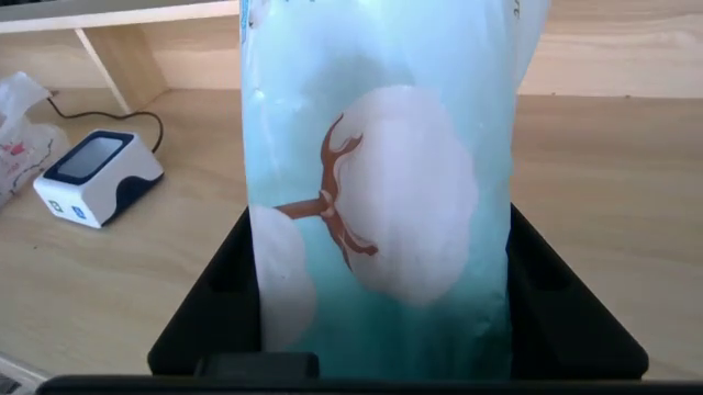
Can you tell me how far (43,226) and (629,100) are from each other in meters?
0.78

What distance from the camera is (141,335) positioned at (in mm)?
324

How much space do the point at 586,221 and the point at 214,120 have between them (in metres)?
0.55

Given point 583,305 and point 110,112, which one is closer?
point 583,305

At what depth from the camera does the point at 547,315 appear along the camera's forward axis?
76 mm

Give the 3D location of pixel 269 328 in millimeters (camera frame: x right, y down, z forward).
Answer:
(-20, 31, 85)

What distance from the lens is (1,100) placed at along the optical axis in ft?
1.78

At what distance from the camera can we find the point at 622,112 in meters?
0.46

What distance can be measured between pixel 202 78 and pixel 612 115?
67.2 cm

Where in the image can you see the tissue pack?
(383, 165)

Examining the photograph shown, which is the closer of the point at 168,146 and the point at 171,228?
the point at 171,228

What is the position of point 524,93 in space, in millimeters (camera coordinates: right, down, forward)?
(247, -148, 517)

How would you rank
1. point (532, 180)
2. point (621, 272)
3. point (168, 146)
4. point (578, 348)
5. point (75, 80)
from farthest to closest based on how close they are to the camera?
point (75, 80) → point (168, 146) → point (532, 180) → point (621, 272) → point (578, 348)

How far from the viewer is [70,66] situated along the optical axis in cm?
78.5

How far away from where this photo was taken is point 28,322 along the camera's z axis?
35.4 centimetres

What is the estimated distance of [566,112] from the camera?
47.8cm

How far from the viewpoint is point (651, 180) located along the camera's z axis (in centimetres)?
37.8

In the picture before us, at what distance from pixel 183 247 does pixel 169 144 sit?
0.25 metres
